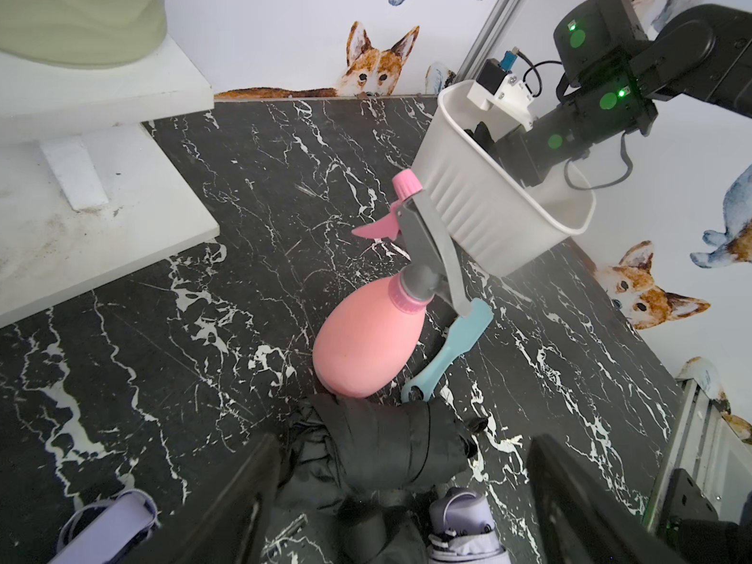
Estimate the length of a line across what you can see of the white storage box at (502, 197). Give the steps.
Real size ≈ 20.8 cm
Edge pixels: (428, 129), (554, 245)
Apparent size = sqrt((554 - 428)^2 + (245 - 129)^2) = 171 px
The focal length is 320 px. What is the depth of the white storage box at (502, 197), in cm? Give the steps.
Depth = focal length * real size / apparent size = 320 * 20.8 / 171 = 38.9 cm
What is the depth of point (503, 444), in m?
0.359
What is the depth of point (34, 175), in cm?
27.0
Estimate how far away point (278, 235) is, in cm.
36.2
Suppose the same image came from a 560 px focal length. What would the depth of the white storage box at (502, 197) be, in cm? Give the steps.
Depth = focal length * real size / apparent size = 560 * 20.8 / 171 = 68.1 cm
